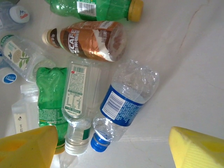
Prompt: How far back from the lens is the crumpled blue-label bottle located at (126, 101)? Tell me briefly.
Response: 181 millimeters.

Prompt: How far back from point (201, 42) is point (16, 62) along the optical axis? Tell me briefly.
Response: I'd say 49 millimeters.

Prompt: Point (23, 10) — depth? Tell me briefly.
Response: Depth: 285 millimeters.

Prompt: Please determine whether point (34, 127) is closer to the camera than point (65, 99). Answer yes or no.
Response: no

